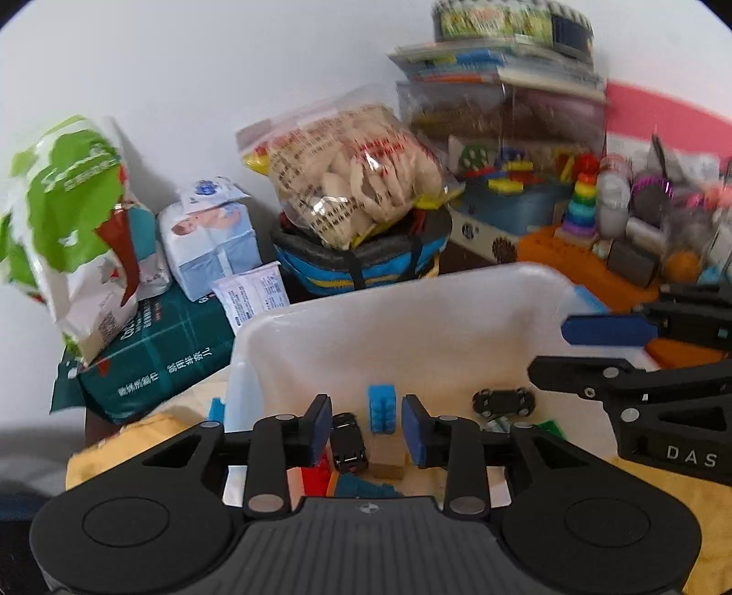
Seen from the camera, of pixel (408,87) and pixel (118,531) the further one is pixel (408,87).
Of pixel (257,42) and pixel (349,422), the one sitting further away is pixel (257,42).
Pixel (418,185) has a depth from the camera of 428 mm.
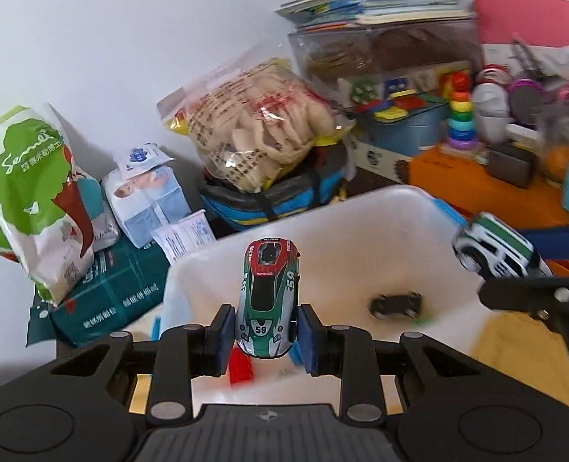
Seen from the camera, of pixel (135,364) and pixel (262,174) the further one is pixel (262,174).
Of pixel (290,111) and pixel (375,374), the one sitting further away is pixel (290,111).
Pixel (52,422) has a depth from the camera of 45 mm.
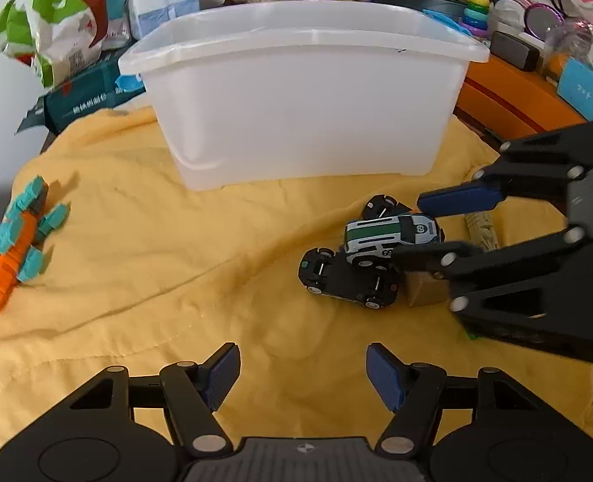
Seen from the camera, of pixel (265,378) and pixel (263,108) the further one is pixel (263,108).
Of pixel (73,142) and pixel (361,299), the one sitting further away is pixel (73,142).
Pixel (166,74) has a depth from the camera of 183 mm.
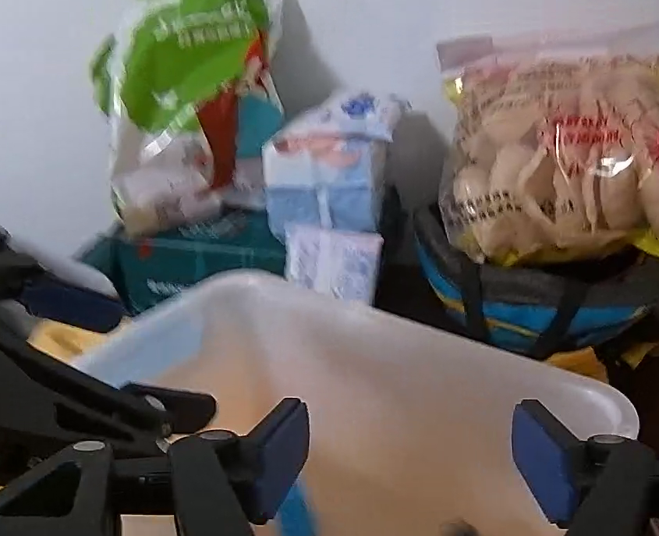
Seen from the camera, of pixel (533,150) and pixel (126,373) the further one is pixel (533,150).
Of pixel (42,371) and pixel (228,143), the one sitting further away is pixel (228,143).
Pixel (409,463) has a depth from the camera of 349 mm.
